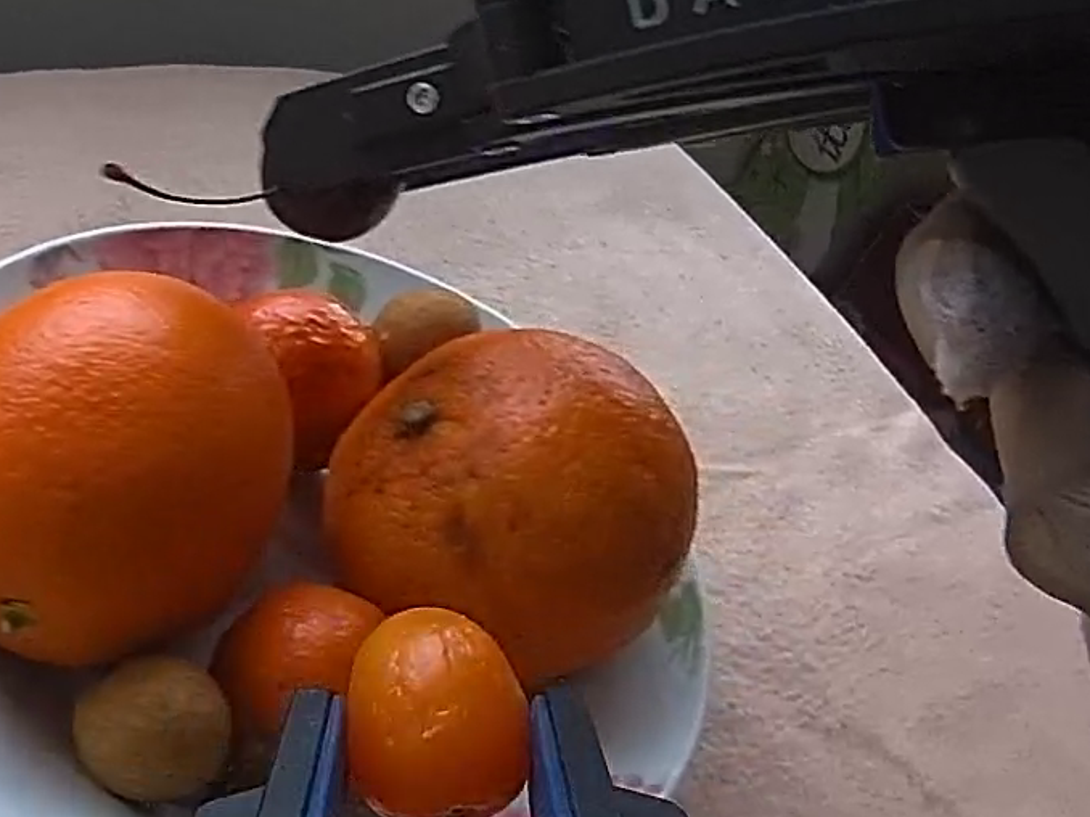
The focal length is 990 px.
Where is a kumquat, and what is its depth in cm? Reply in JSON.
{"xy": [436, 716], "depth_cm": 11.4}
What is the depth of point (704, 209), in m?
0.421
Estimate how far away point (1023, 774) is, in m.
0.249
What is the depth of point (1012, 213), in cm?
11.8
